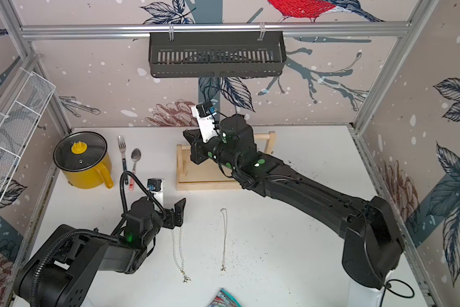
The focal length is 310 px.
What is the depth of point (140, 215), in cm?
71.3
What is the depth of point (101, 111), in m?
1.223
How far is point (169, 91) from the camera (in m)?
1.148
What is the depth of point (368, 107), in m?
1.176
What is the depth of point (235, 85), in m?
1.145
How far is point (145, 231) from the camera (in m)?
0.739
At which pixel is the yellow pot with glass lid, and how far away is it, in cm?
(85, 159), 97.6 cm
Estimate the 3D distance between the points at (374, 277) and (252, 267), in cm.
43.4
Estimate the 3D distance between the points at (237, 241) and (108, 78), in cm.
71.2
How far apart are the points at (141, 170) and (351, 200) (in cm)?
74.3
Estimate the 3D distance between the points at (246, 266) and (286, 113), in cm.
63.2
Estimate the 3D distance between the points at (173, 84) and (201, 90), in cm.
10.6
